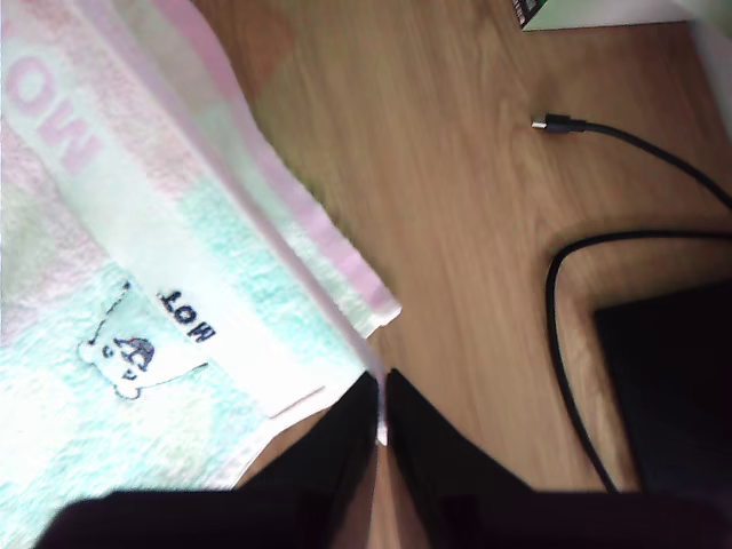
The image puts pixel (524,252) at a depth of 261 mm.
Pixel (713,55) is at a depth of 335 mm.
The straight-line distance between pixel (665,164) and pixel (710,66) is 88 mm.
The estimated depth of pixel (665,164) from the camera is 312 mm.
Pixel (526,17) sits 290 mm from the camera.
